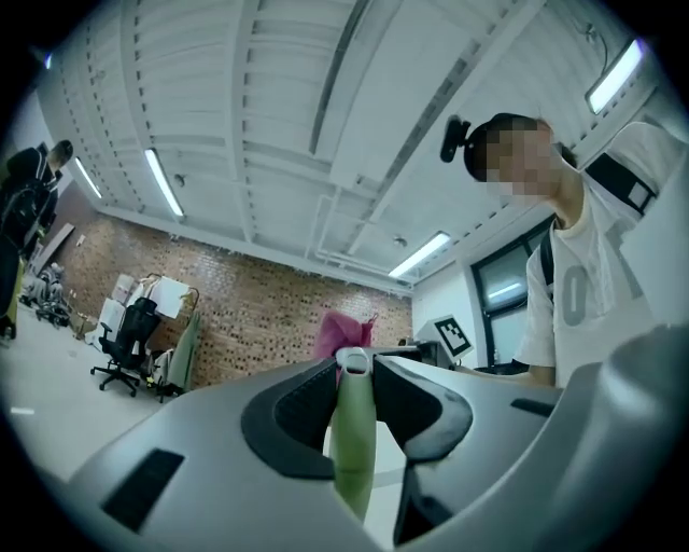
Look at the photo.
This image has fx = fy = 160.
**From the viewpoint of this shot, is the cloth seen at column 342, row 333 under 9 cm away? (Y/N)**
N

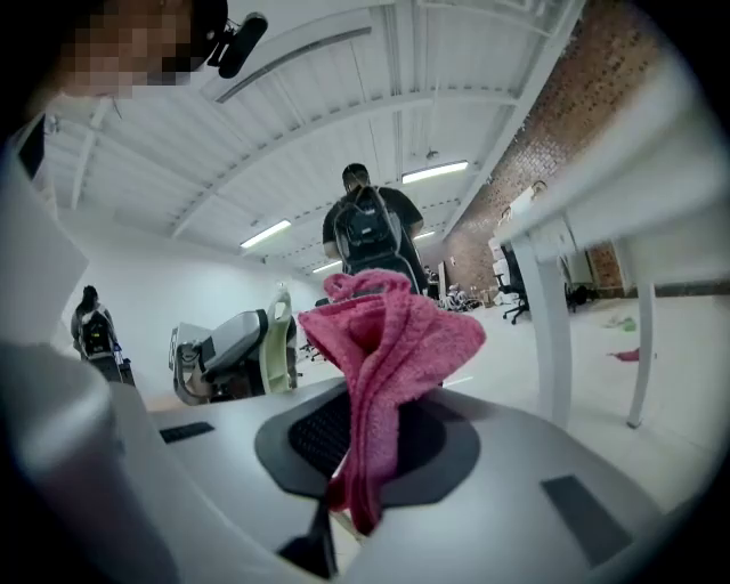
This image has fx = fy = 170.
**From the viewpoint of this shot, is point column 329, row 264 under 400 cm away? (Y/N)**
N

